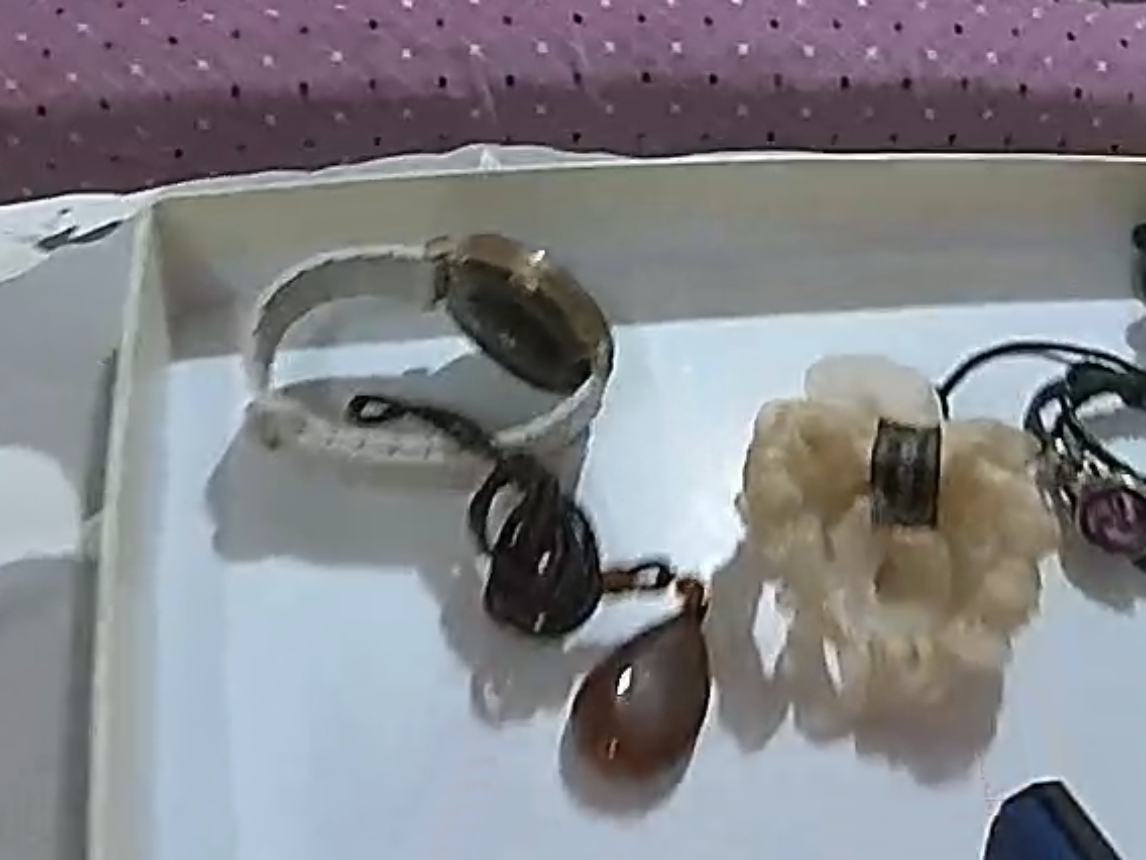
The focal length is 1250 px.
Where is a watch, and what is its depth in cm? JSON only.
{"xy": [529, 321], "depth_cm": 26.8}
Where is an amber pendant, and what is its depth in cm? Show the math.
Pixel: (642, 703)
Opposite edges: (586, 768), (707, 646)
Span in pixels = √((707 − 586)² + (768 − 646)²) = 172 px
Physical span ≈ 3.3 cm
Depth = focal length × physical span ÷ span in pixels = 1250 × 3.3 ÷ 172 = 24.0 cm
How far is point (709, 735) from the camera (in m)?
0.24
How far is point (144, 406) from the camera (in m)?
0.26
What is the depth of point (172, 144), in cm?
93.6
